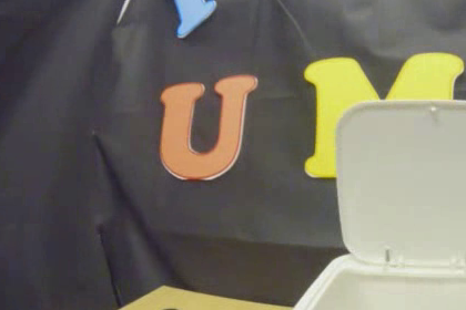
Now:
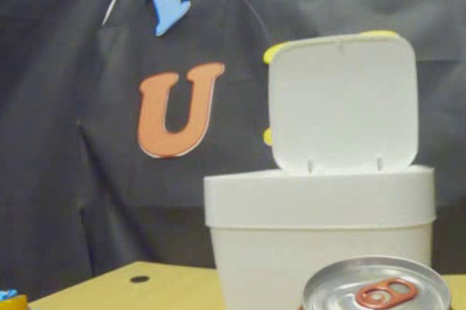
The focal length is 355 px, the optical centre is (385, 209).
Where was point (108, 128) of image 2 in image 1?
[126, 142]
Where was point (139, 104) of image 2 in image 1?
[160, 117]
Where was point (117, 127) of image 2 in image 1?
[136, 141]
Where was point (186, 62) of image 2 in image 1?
[214, 72]
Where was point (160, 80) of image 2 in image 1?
[184, 90]
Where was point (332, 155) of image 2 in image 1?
[416, 241]
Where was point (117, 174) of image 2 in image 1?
[138, 193]
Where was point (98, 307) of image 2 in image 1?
out of view
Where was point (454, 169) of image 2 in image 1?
out of view
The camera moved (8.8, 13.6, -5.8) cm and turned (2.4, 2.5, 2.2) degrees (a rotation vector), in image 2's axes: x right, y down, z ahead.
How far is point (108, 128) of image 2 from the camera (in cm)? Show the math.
Same point in image 1: (126, 142)
Lens distortion: too large to triangulate
Depth ≈ 85.5 cm
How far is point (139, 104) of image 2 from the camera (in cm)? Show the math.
Same point in image 1: (160, 117)
Lens distortion: too large to triangulate
Depth ≈ 87.4 cm
